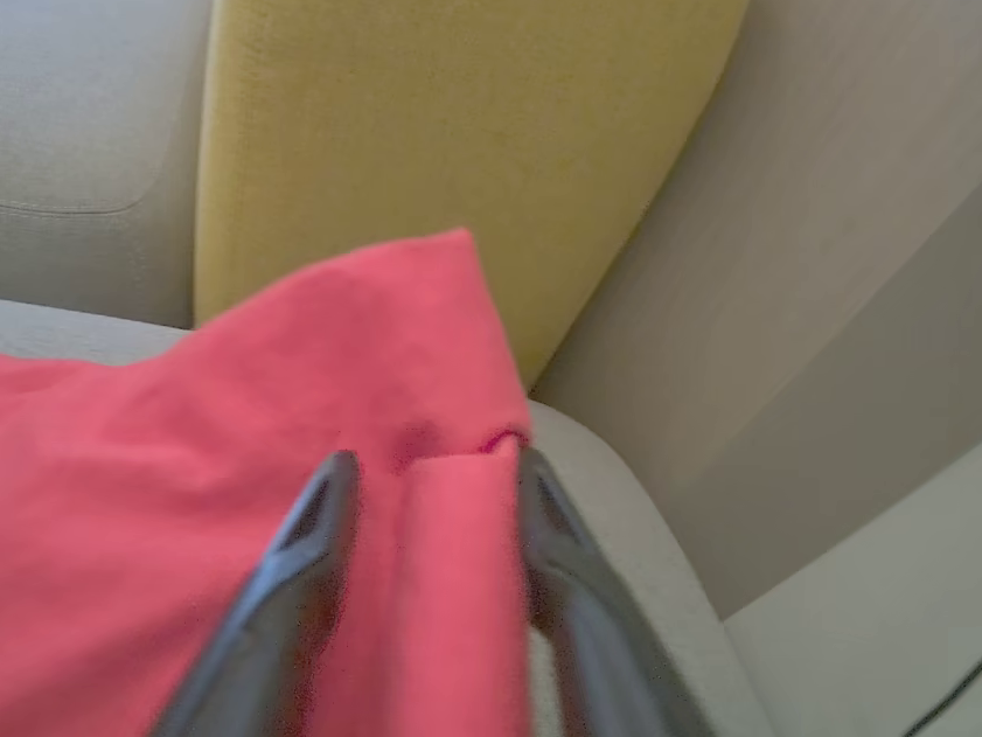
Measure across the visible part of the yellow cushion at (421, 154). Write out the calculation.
Physical size: about 30.8 cm
Endpoints: (202, 141), (668, 170)
Size in the image = sqrt((668 - 202)^2 + (170 - 141)^2) = 467 px
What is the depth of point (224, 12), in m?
0.318
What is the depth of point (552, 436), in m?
0.376
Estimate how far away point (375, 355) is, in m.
0.113
